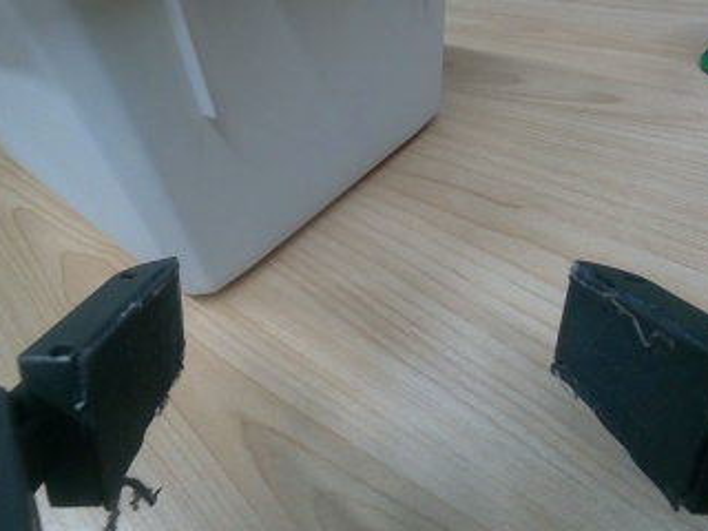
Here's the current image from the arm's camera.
- Compared with pixel (189, 372), is pixel (534, 142) farther from the camera?
- Yes.
- what's the gap in depth from pixel (136, 76) to pixel (704, 76)
- It's 125 millimeters deeper.
- Depth reading at pixel (226, 198)?
- 157 millimeters from the camera.
- Estimate the camera's range to pixel (332, 359).
- Roughly 154 millimeters.
- From the camera, how far is pixel (220, 215)?
- 158 millimeters or so.
